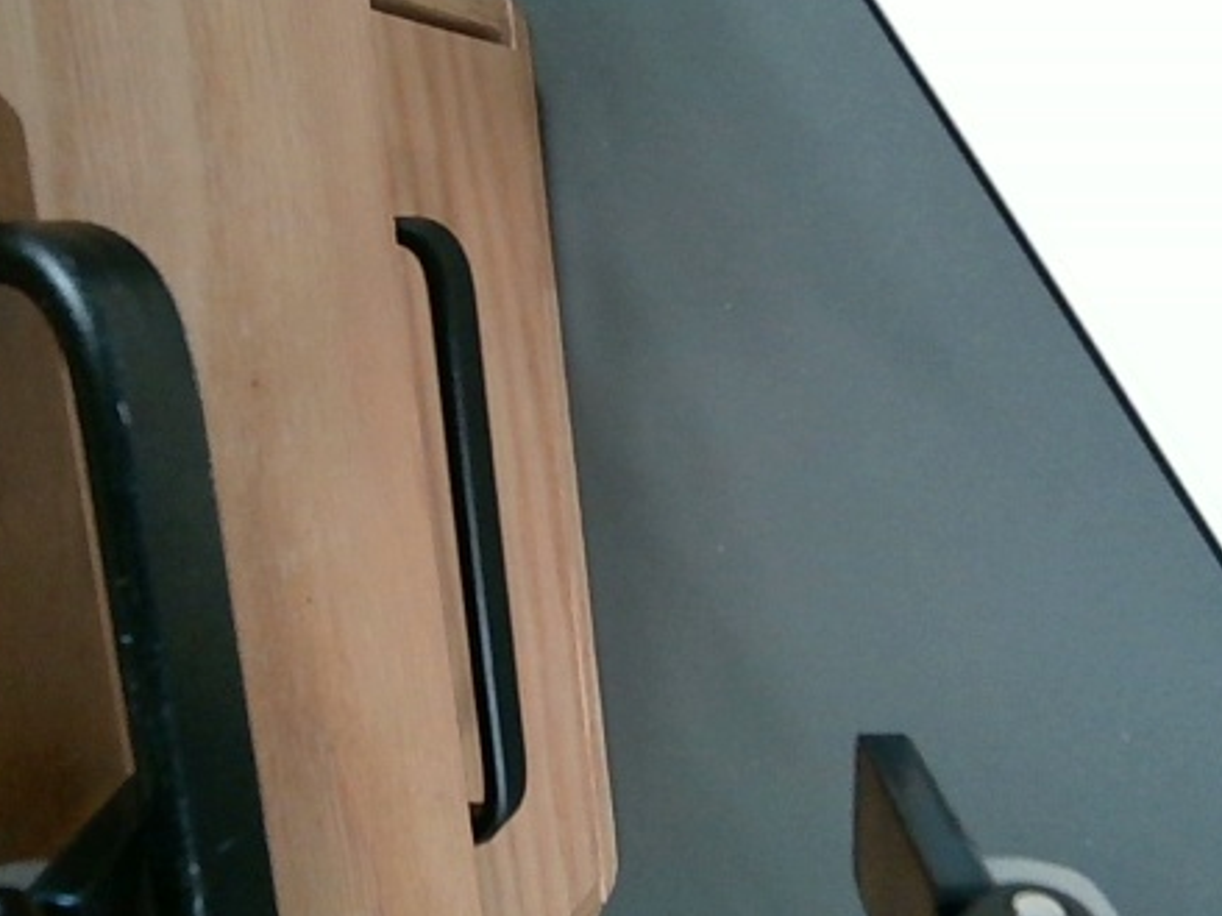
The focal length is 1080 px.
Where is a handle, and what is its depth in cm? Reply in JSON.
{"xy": [443, 260], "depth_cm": 26.9}
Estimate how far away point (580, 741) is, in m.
0.402
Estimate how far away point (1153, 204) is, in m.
0.317
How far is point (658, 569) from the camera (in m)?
0.404
